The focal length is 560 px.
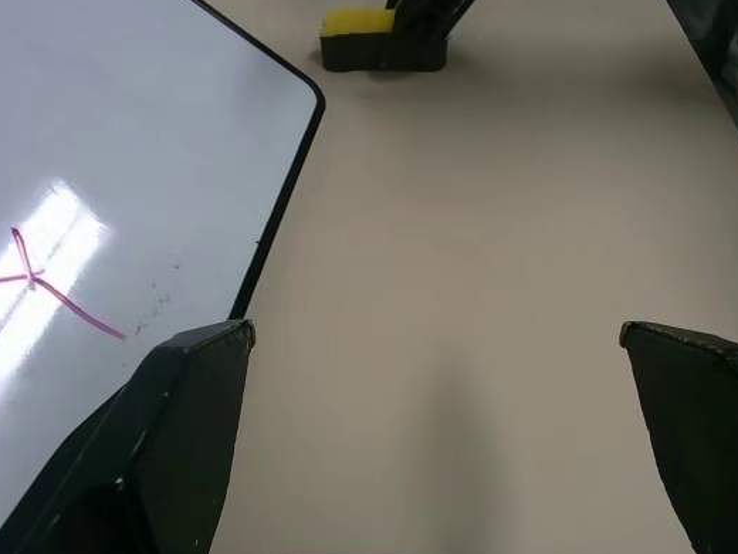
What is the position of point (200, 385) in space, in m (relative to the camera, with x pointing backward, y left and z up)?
(-0.075, 0.022, -0.015)

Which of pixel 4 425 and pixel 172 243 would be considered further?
pixel 172 243

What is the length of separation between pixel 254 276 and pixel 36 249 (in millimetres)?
68

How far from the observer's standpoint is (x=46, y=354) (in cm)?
14.6

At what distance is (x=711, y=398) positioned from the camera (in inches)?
2.85

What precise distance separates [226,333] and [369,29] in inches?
9.39

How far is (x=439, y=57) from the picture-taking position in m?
0.295

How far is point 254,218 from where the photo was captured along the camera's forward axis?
0.214 m

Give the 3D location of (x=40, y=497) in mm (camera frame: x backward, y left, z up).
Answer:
(-58, 34, -23)

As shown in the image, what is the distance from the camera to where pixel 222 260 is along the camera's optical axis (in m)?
0.195

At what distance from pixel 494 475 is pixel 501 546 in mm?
20

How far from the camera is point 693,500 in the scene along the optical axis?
0.078m

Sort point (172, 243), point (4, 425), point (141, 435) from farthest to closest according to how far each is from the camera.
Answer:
point (172, 243) > point (4, 425) > point (141, 435)

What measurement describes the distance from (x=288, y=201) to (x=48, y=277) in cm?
10.6

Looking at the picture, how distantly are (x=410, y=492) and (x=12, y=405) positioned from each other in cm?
10.5

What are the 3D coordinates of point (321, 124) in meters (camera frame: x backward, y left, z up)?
(-0.280, 0.023, 0.076)

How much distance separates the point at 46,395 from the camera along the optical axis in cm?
14.1

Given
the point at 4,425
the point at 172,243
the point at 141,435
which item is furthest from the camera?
the point at 172,243

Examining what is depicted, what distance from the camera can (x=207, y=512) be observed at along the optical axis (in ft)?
0.255

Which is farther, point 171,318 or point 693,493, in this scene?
point 171,318

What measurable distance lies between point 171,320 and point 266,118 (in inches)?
4.45

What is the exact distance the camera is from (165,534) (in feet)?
0.209
